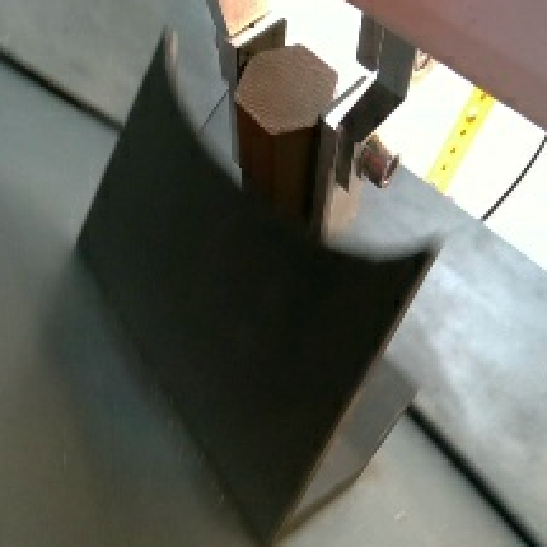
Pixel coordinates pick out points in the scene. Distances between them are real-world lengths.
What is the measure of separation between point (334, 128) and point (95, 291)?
9.9cm

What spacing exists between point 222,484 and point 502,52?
0.338 ft

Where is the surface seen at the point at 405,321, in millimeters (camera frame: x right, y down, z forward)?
(113, 31, 342)

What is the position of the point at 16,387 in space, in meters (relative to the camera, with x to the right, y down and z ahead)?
(-0.061, 0.020, 0.093)

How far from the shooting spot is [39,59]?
1.026 ft

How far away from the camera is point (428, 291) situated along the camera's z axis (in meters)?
0.361

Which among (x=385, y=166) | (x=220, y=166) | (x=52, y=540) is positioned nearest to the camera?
(x=52, y=540)

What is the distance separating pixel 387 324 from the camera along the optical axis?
0.098 metres

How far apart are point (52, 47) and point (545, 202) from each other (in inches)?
21.17

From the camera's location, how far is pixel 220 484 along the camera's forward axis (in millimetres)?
115

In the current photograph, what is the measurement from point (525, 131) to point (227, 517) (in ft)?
1.808

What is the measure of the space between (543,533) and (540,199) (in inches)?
12.86

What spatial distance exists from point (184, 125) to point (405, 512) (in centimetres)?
15.5

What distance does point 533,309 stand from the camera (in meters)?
0.356

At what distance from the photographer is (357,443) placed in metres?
0.175

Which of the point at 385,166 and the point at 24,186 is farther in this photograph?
the point at 24,186

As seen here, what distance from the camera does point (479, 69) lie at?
0.212 ft

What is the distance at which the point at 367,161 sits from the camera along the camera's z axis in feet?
0.353

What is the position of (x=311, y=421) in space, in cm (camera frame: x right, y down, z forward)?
(1.0, 2.9, 10.5)

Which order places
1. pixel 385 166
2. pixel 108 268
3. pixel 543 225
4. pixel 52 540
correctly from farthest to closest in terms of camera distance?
pixel 543 225 → pixel 108 268 → pixel 385 166 → pixel 52 540

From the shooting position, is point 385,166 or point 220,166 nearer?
point 385,166

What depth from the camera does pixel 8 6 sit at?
0.968ft

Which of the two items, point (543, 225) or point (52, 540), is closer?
point (52, 540)
